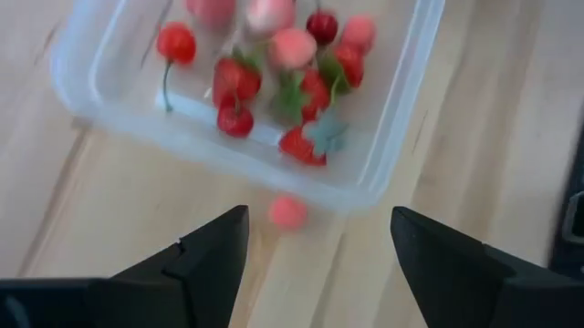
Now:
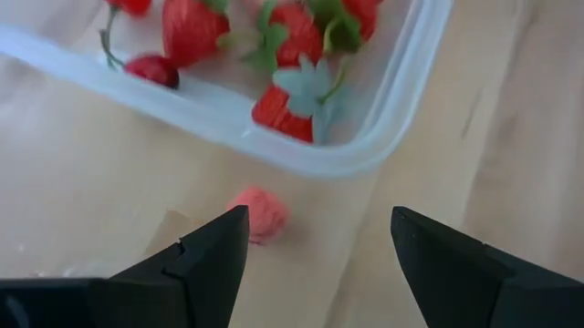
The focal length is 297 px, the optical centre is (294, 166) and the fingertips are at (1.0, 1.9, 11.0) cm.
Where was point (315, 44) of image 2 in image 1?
[325, 99]
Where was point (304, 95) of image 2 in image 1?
[321, 139]
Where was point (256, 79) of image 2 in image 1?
[281, 118]
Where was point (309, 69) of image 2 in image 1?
[323, 120]
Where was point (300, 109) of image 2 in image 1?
[319, 151]
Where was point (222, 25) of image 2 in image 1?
[258, 83]
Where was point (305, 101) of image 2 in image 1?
[321, 142]
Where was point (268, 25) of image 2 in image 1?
[296, 89]
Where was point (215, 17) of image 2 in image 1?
[254, 78]
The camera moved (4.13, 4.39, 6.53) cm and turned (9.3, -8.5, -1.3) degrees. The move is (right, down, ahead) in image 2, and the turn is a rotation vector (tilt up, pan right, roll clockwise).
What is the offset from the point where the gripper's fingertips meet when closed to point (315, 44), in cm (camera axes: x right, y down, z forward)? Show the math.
Match in image 1: (325, 99)
Lens distortion: small
Corrected for the turn = (325, 99) rotated by (-9.3, 8.5, 1.3) degrees = (370, 148)
Parallax in y = 148 - 44 = 104 px
Pixels from centre = 148 - 166 = -18 px
Depth = (focal length * move down - pixels from centre * move ahead) / parallax = (297 * 4.39 - (-18) * 6.53) / 104 = (1303.83 - (-117.54)) / 104 = 1421.37 / 104 = 13.7 cm
Right of the camera = (x - centre x) * depth / focal length = (315 - 294) * 13.7 / 297 = 1.0 cm
Down from the camera = (y - centre y) * depth / focal length = (44 - 166) * 13.7 / 297 = -5.6 cm
From the fingertips = (right, down, depth) - fingertips = (1.0, -5.6, 13.7) - (1.0, 1.9, 11.0) = (0.0, -7.5, 2.7) cm
If I closed now, would that point be between the fingertips? no
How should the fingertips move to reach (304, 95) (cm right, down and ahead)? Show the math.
Match in image 1: (321, 139)
Lens distortion: small
Corrected for the turn = (321, 139) rotated by (-9.3, 8.5, 1.3) degrees = (366, 188)
Parallax in y = 188 - 95 = 93 px
Pixels from centre = 188 - 166 = 22 px
Depth = (focal length * move down - pixels from centre * move ahead) / parallax = (297 * 4.39 - 22 * 6.53) / 93 = (1303.83 - 143.66) / 93 = 1160.17 / 93 = 12.5 cm
Right of the camera = (x - centre x) * depth / focal length = (304 - 294) * 12.5 / 297 = 0.4 cm
Down from the camera = (y - centre y) * depth / focal length = (95 - 166) * 12.5 / 297 = -3.0 cm
From the fingertips = (right, down, depth) - fingertips = (0.4, -3.0, 12.5) - (1.0, 1.9, 11.0) = (-0.6, -4.9, 1.5) cm
If I closed now, would that point be between the fingertips? no
